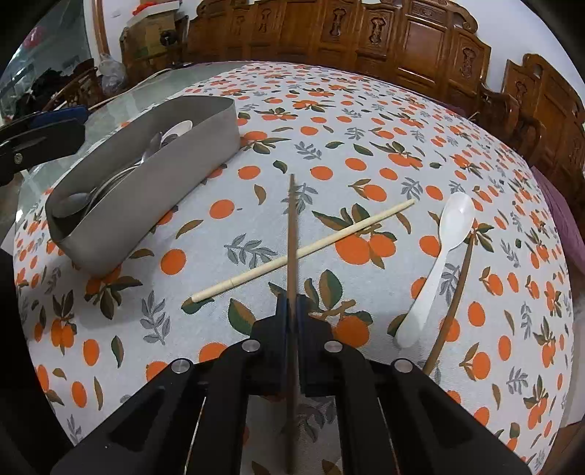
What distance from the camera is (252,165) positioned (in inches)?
8.05

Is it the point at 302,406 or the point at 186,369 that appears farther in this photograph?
the point at 302,406

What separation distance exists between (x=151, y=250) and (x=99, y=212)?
54mm

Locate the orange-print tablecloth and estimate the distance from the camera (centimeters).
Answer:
(365,146), 23.0 centimeters

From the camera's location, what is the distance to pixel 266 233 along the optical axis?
0.160m

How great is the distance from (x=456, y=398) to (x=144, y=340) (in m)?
0.206

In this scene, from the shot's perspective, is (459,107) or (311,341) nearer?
(311,341)

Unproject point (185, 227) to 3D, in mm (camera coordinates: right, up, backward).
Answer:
(-82, 15, -163)

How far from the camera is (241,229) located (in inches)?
6.38

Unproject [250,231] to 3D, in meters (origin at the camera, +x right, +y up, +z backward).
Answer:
(-0.029, 0.011, -0.161)

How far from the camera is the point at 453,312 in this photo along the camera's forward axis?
12.4 centimetres

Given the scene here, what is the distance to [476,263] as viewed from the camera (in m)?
0.145

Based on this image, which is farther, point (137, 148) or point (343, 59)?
point (343, 59)

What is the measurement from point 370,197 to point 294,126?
0.140m

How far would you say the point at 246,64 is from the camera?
1.719ft

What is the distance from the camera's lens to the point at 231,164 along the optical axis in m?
0.207

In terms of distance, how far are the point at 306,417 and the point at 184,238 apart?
146 mm

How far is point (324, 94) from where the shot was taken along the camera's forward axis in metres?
0.330
